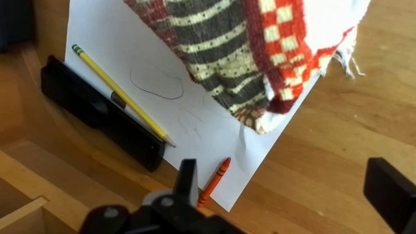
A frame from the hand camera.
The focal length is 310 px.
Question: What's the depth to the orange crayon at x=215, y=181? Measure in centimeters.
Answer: It's 34.9 cm away.

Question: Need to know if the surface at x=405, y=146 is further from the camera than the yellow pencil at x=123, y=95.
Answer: no

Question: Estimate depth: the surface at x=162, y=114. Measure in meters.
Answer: About 0.365 m from the camera.

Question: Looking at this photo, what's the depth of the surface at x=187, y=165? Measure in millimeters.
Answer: About 146 mm.

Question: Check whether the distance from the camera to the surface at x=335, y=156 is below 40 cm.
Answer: yes

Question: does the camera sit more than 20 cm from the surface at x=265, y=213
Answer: yes

